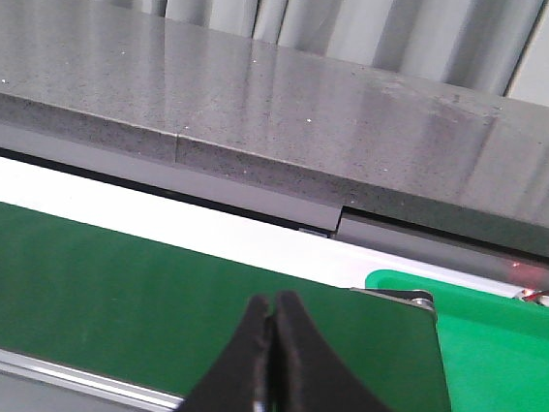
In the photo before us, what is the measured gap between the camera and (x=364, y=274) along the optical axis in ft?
1.885

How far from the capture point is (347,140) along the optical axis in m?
0.680

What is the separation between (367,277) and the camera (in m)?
0.520

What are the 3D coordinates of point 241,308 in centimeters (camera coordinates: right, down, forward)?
(-2.7, 8.3, 38.6)

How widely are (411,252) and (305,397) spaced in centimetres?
57.7

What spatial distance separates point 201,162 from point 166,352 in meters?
0.302

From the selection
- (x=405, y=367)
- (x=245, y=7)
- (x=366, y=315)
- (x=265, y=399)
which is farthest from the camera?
(x=245, y=7)

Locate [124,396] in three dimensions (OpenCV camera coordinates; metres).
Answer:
(-0.098, 0.124, 0.314)

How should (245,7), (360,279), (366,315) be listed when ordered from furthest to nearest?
(245,7), (360,279), (366,315)

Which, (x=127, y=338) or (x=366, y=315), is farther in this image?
(x=366, y=315)

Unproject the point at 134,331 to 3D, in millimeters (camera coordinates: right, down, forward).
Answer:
(-102, 90, 347)

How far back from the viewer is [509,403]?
1.467 feet

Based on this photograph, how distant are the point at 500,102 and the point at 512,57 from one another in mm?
110

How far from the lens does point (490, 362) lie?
49.0 centimetres

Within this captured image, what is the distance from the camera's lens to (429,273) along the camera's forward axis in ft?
1.965

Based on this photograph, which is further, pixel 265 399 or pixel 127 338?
pixel 127 338

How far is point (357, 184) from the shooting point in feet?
1.892

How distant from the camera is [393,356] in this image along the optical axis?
0.375 metres

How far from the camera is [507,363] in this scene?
49.3cm

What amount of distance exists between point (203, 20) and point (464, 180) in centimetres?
76.3

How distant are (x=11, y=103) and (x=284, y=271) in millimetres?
399

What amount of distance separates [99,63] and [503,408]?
0.701 metres

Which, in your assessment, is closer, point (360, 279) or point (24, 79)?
point (360, 279)
